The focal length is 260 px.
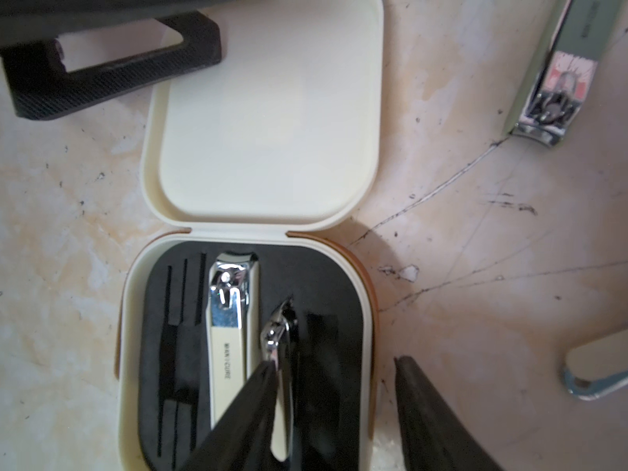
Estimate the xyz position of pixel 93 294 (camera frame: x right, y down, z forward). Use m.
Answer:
(-0.118, 0.030, 0.150)

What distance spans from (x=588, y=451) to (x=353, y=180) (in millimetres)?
121

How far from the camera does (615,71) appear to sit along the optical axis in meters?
0.087

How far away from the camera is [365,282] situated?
0.304 feet

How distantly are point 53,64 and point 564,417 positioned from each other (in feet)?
0.731

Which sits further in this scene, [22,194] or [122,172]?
[22,194]

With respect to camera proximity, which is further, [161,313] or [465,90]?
[161,313]

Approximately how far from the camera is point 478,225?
98mm

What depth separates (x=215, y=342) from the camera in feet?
0.348

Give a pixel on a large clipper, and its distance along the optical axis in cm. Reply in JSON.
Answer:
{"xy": [231, 321], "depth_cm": 10.4}

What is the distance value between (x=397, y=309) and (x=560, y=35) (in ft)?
0.345

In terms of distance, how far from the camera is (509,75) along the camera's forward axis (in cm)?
9.6

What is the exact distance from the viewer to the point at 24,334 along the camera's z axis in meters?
0.164

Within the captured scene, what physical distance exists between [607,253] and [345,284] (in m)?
0.092

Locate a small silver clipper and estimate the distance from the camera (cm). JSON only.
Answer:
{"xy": [280, 338], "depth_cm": 10.1}

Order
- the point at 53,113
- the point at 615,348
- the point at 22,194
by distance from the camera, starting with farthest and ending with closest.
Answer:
1. the point at 22,194
2. the point at 53,113
3. the point at 615,348

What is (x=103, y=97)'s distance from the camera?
0.113 m

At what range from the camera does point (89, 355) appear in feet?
0.490

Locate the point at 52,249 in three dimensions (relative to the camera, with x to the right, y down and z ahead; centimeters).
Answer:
(-14.9, 0.7, 16.1)
